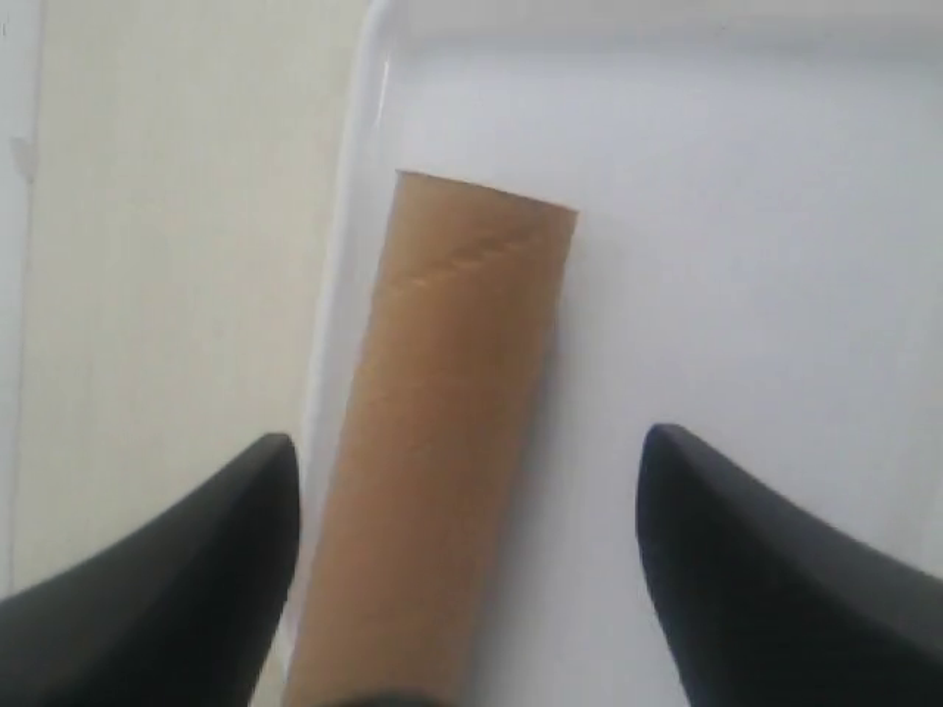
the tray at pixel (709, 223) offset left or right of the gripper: 6.4 cm to the right
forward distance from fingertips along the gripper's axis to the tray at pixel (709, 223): 9.4 cm
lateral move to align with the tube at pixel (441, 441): 0.8 cm to the left
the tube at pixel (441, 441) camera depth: 16.3 cm
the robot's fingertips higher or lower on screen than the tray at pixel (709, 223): lower
